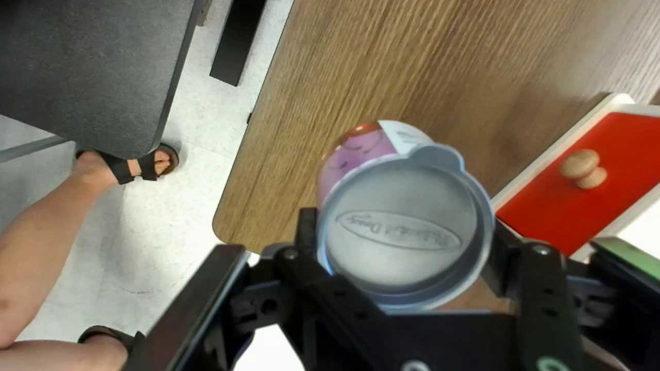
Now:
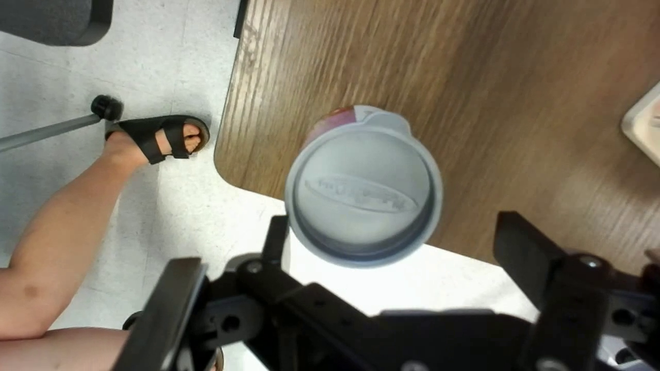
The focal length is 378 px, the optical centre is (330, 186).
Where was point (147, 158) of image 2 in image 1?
[117, 178]
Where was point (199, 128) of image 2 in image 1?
[170, 154]
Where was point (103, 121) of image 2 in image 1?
[74, 140]
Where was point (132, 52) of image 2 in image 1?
hidden
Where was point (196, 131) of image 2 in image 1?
[166, 157]
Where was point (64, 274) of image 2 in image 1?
[33, 288]
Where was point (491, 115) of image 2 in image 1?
hidden
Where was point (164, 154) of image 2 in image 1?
[133, 176]
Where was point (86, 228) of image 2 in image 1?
[56, 244]
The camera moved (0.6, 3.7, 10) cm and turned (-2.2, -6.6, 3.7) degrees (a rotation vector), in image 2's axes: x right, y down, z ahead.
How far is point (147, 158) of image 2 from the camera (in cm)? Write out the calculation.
Same point in image 1: (117, 178)
Lens distortion: small
Corrected for the turn = (117, 178) rotated by (2.2, 6.6, -3.7) degrees = (170, 176)
Parallax in x = 170 − 147 = 23 px
Pixels from centre = 170 − 330 = -160 px
Depth = (focal length × move right − pixels from centre × move ahead) / parallax = (378 × 0.6 − (-160) × 10) / 23 = (226.8 − (-1600)) / 23 = 1826.8 / 23 = 79.4 cm
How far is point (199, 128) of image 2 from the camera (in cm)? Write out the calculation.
Same point in image 1: (170, 154)
Lens distortion: small
Corrected for the turn = (170, 154) rotated by (2.2, 6.6, -3.7) degrees = (217, 150)
Parallax in y = 150 − 128 = 22 px
Pixels from centre = 150 − 186 = -36 px
Depth = (focal length × move down − pixels from centre × move ahead) / parallax = (378 × 3.7 − (-36) × 10) / 22 = (1398.6 − (-360)) / 22 = 1758.6 / 22 = 79.9 cm
